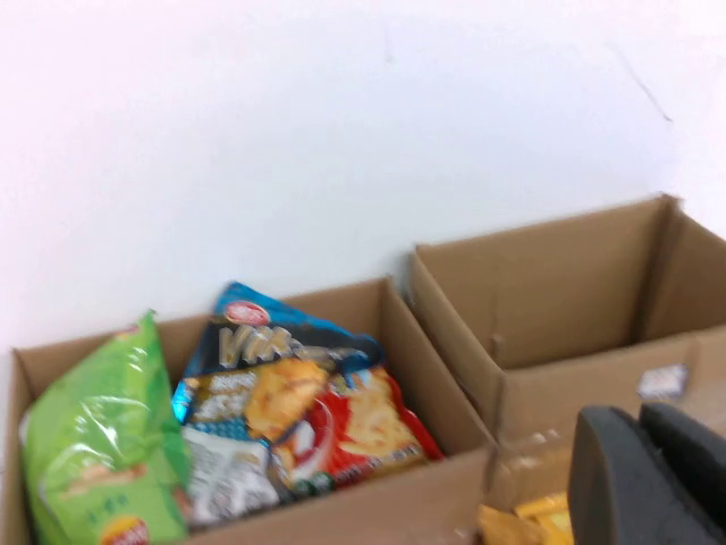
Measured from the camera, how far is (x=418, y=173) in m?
0.583

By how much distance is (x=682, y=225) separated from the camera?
650 mm

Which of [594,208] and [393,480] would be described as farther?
[594,208]

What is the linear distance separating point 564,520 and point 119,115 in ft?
1.464

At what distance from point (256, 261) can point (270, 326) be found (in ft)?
0.184

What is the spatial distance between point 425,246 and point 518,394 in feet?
0.586

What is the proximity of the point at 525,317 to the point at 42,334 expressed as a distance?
1.430 ft

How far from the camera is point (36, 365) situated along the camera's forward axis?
0.551 m

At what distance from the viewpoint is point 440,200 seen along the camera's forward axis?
0.604 meters

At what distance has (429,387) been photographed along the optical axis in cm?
55.9

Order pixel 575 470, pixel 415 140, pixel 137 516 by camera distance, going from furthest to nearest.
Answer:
pixel 415 140 → pixel 137 516 → pixel 575 470

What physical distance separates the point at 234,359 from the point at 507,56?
331 mm

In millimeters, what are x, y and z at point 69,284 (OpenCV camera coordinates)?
(-225, 2, 537)

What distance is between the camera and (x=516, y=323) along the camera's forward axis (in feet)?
2.221

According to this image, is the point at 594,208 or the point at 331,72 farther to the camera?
the point at 594,208

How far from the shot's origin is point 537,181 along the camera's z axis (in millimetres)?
624

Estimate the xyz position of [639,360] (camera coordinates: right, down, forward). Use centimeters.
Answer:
(20.1, 5.6, 49.4)

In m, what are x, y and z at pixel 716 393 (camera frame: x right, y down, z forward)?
(0.284, 0.089, 0.549)

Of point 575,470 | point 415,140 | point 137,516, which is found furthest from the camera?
point 415,140

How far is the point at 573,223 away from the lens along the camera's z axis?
63.4 cm

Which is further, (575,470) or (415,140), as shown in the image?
(415,140)

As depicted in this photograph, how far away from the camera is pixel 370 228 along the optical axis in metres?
0.597

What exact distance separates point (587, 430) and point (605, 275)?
61.5 centimetres
